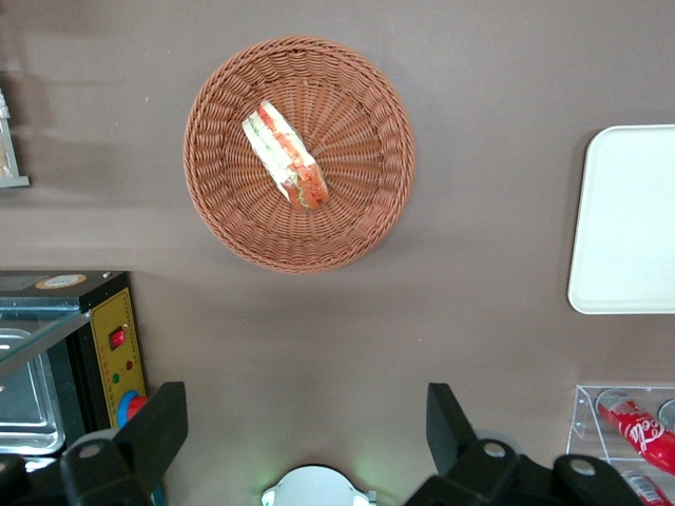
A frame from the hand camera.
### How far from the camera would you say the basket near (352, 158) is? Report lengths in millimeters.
551

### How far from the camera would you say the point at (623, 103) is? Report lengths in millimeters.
529

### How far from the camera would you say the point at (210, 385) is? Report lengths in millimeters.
672

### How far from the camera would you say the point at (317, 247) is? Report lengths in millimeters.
572

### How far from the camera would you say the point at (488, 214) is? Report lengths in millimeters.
576

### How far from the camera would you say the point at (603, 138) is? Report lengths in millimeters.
540

